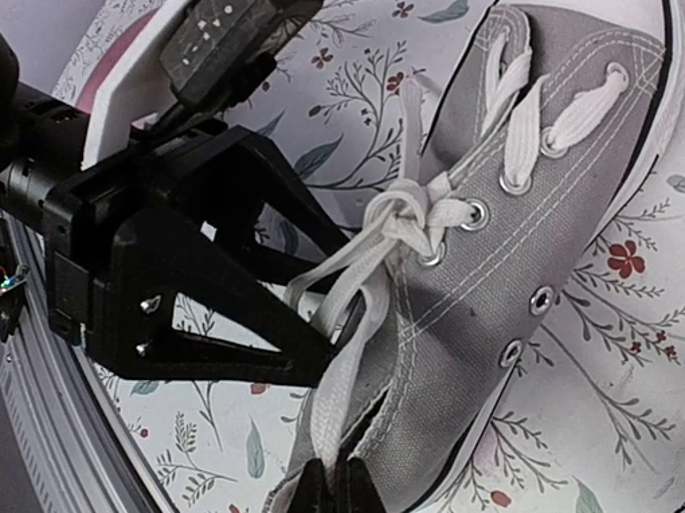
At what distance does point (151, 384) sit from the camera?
265 millimetres

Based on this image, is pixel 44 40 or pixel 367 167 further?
pixel 44 40

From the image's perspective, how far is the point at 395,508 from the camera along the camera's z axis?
0.131 metres

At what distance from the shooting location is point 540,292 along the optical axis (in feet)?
0.389

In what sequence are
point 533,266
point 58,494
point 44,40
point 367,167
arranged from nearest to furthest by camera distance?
1. point 533,266
2. point 367,167
3. point 58,494
4. point 44,40

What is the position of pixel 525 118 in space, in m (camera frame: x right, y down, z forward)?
(0.052, -0.039, 0.120)

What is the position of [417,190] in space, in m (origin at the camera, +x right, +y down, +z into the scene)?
(0.022, -0.019, 0.130)

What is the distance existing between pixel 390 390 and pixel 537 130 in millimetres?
83

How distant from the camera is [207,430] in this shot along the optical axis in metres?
0.232

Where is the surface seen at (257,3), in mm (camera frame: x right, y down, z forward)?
(-22, -65, 103)

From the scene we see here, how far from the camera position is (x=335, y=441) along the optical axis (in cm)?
9.4

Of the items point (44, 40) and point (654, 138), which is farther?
point (44, 40)

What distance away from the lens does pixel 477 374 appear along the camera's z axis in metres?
0.121

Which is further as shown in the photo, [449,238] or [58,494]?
[58,494]

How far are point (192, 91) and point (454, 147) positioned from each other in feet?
0.303

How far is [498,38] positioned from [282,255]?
13.0 centimetres

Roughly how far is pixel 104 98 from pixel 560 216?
13.8cm

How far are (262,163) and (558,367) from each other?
0.139 meters

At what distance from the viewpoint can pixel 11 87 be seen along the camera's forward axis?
0.431 feet

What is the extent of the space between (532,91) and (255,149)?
10.9cm

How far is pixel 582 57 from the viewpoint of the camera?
121 mm

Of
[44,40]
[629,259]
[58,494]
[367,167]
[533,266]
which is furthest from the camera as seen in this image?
[44,40]

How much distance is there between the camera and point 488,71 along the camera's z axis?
14.8cm
